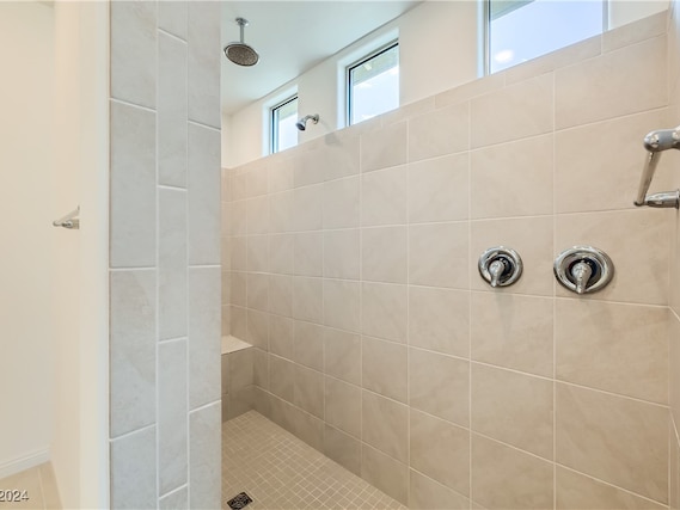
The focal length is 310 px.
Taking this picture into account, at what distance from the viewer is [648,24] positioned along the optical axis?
3.07 feet

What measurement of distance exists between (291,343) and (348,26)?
78.3 inches

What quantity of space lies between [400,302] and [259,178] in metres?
1.49

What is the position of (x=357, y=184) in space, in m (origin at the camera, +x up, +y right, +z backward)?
(0.39, 0.10, -1.69)

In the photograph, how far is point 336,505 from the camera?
59.1 inches

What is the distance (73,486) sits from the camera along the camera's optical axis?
0.95m

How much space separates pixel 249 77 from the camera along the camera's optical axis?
2.37 m

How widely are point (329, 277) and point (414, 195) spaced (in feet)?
2.30

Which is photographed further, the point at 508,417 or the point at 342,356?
the point at 342,356

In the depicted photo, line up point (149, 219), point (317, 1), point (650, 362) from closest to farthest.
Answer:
1. point (149, 219)
2. point (650, 362)
3. point (317, 1)

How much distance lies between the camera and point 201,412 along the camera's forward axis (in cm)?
68

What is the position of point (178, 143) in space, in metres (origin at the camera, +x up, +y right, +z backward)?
(0.23, -0.33, -0.64)

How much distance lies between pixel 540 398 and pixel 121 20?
1.58 m

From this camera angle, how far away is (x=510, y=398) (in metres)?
1.18

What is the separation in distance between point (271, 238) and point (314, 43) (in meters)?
1.30

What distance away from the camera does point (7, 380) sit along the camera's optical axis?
165 centimetres

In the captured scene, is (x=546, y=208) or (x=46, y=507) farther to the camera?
(x=46, y=507)

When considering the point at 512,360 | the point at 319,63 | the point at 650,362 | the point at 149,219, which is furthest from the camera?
the point at 319,63

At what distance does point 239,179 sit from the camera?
8.41 ft

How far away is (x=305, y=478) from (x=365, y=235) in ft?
4.46

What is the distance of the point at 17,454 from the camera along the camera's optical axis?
1.66 m

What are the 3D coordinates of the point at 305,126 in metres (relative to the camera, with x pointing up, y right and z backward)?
(0.88, -0.24, -2.11)
